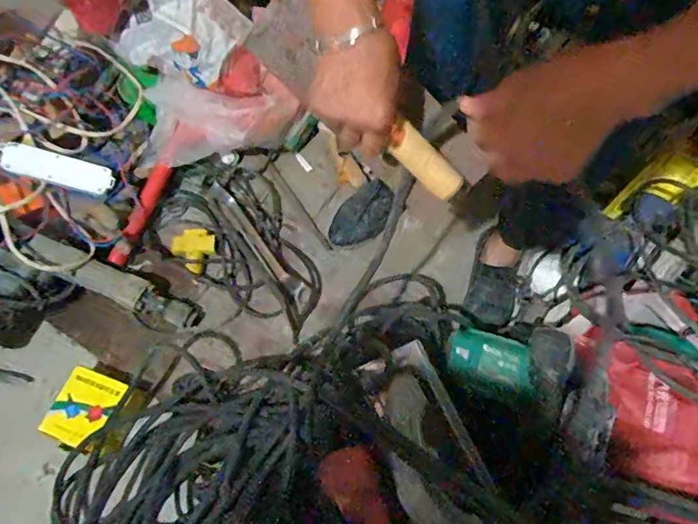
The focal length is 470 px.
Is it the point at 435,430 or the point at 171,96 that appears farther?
the point at 171,96

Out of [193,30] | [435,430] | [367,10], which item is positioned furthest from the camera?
[193,30]

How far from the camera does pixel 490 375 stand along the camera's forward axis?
676 mm

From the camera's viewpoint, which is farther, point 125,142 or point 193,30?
point 125,142

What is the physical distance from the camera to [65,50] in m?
1.049

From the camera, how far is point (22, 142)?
836 millimetres

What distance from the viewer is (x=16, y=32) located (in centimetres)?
102.9

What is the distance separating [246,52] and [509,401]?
732mm

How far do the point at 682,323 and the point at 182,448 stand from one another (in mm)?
751

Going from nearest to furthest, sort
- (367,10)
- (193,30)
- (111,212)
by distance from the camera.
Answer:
(367,10), (193,30), (111,212)

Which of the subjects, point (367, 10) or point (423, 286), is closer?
point (367, 10)

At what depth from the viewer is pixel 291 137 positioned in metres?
0.945

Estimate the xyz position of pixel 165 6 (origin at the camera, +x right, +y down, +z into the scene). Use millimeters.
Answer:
(-305, -427, 808)

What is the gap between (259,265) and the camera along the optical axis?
0.909 meters

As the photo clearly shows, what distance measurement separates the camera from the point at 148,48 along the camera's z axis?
85.9 cm

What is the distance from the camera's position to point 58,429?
76.5 centimetres

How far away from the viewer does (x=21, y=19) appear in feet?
3.425

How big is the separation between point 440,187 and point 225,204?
593mm

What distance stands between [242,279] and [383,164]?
48.9 centimetres

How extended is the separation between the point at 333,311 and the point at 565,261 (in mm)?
424

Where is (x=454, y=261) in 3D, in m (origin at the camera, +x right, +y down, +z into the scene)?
(0.201, -0.001, 0.883)

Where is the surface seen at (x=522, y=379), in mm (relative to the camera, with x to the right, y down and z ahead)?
(245, 166, 653)

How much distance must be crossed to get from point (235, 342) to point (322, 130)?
0.462 meters
